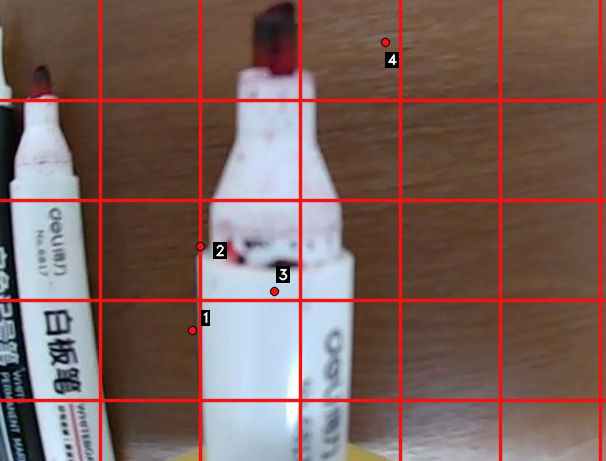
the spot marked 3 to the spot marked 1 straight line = 3.1 inches
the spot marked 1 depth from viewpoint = 4.9 inches
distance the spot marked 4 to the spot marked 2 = 2.4 inches
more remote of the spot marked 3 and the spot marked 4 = the spot marked 4
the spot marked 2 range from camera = 4.9 inches
